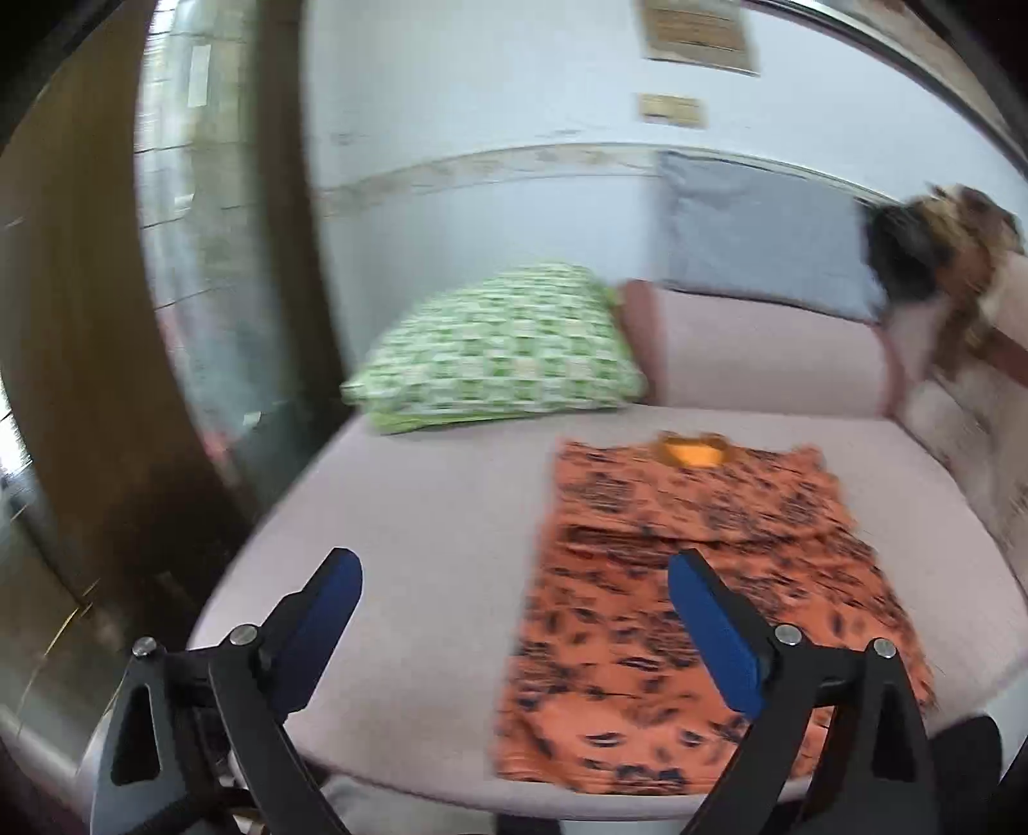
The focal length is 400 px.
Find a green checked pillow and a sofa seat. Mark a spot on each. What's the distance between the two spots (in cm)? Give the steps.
Green checked pillow: at (530, 340), depth ≈ 68.2 cm
Sofa seat: at (441, 514), depth ≈ 50.5 cm
Gap across the image ≈ 30.1 cm
Depth gap = 68.2 − 50.5 = 17.7 cm
Total distance = √(gap across the image² + depth gap²) = √(30.1² + 17.7²) = 34.9 cm
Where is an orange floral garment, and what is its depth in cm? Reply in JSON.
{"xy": [611, 703], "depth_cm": 24.9}
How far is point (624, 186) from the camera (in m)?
0.85
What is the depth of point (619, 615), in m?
0.32
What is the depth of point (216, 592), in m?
0.38
